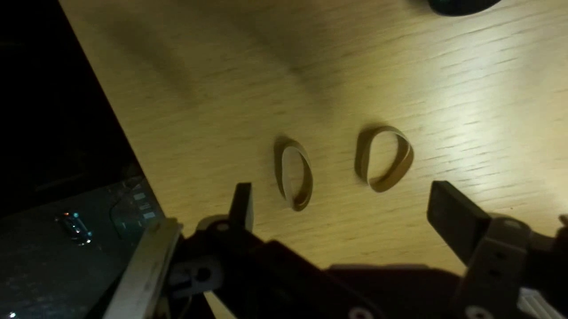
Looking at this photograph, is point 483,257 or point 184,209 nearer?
point 483,257

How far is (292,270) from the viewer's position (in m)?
0.086

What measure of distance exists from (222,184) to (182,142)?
4.6 centimetres

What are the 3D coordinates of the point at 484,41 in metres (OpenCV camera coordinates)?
(0.133, -0.078, 0.216)

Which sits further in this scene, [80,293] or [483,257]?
[80,293]

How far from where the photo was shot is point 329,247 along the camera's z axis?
0.915ft

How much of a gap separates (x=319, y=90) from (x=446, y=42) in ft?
0.292

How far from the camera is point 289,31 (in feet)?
0.737

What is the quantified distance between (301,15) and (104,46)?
0.146m

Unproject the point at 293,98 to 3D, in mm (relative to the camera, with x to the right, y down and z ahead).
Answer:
(7, -45, 240)

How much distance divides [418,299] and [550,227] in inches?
9.67

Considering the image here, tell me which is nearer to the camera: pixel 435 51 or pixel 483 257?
pixel 483 257

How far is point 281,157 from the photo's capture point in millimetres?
255

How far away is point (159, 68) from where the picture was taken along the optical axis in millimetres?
241

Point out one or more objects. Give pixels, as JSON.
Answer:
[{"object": "wider tan ring", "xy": [401, 170]}, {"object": "thin tan ring", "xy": [304, 199]}]

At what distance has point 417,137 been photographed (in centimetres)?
24.1

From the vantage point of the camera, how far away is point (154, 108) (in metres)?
0.252

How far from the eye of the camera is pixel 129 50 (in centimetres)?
23.9
